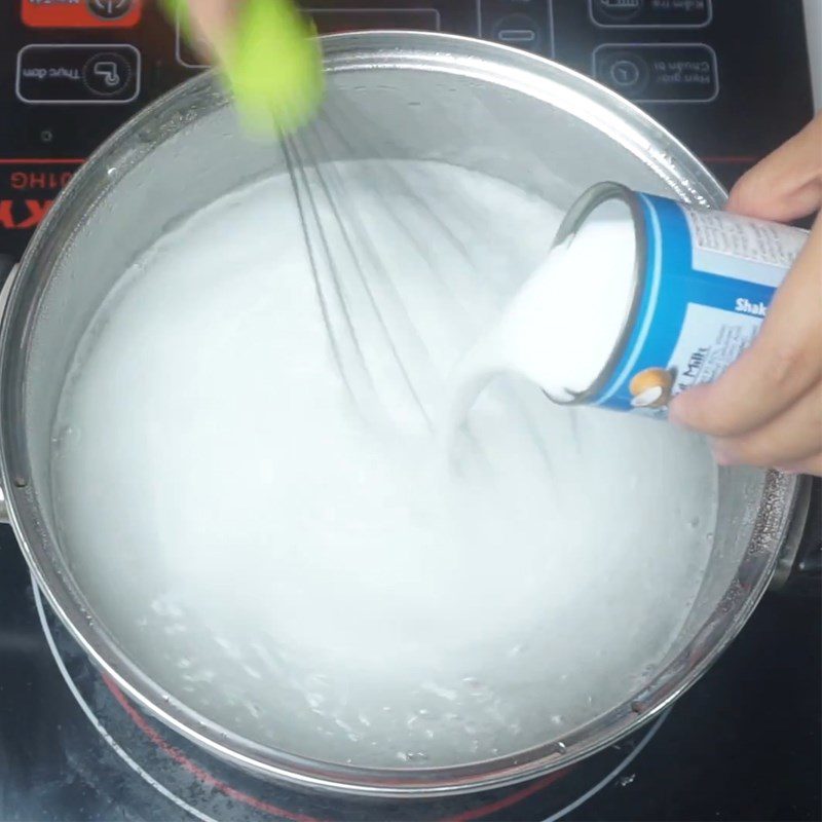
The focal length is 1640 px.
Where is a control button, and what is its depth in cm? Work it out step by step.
Pixel: (659, 71)
Edges: (592, 66), (718, 77)
Size in pixels = sqrt((718 - 592)^2 + (77 - 66)^2) = 126 px
Actual size ≈ 5.0 cm
Distance from the camera = focal length * actual size / size in pixels = 1640 * 5.0 / 126 = 65.1 cm
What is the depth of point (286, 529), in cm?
61.2
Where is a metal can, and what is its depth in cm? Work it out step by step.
Pixel: (683, 294)
Edges: (626, 409), (726, 212)
Size in pixels = sqrt((726 - 626)^2 + (409 - 212)^2) = 221 px
Actual size ≈ 6.8 cm
Distance from the camera = focal length * actual size / size in pixels = 1640 * 6.8 / 221 = 50.5 cm
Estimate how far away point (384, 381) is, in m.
0.65
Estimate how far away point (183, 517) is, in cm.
61.0
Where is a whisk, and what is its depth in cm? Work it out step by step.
Pixel: (385, 271)
Edges: (327, 99), (481, 456)
Size in pixels = sqrt((481 - 327)^2 + (456 - 99)^2) = 389 px
Actual size ≈ 15.6 cm
Distance from the camera = focal length * actual size / size in pixels = 1640 * 15.6 / 389 = 65.8 cm
